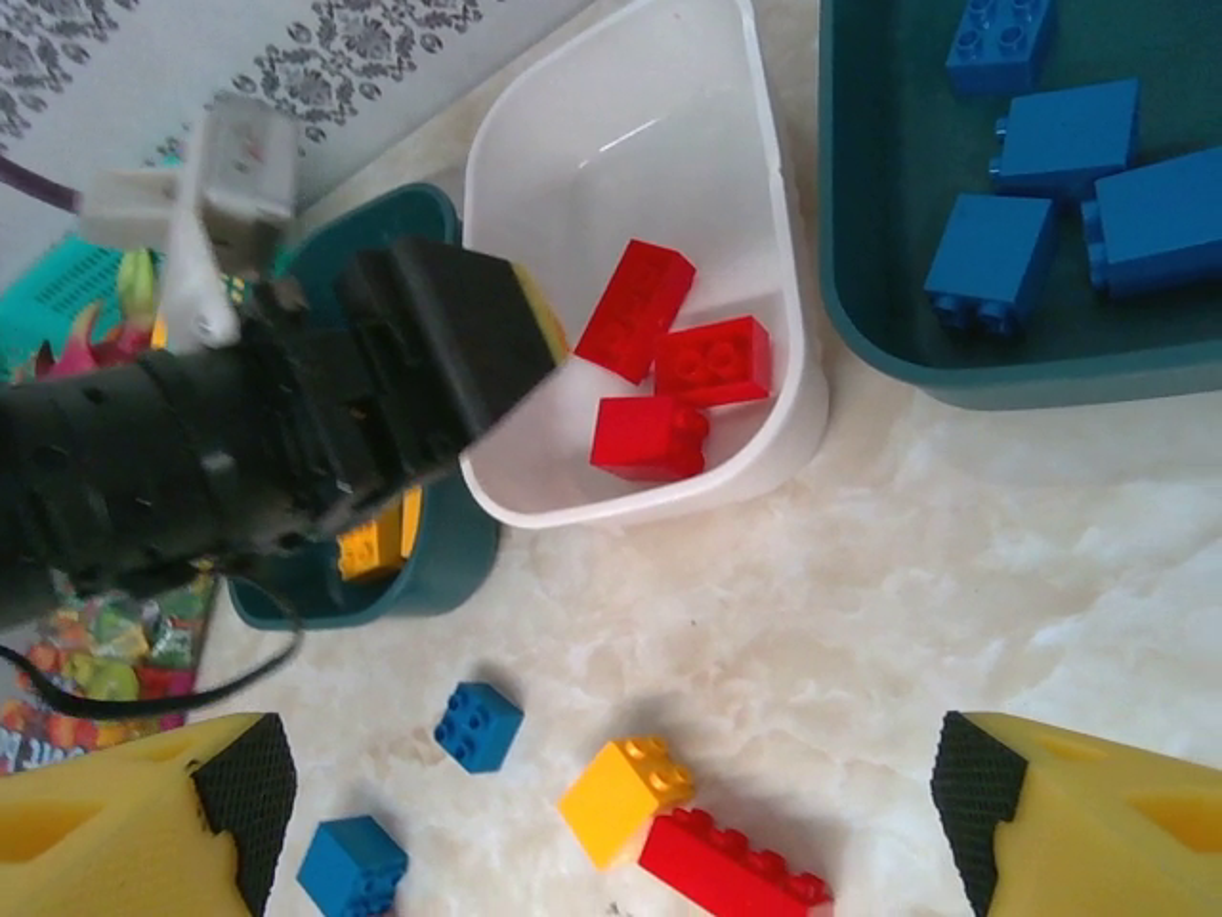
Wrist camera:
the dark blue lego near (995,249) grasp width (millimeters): 39
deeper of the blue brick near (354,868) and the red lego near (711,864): blue brick
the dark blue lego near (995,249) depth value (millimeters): 262
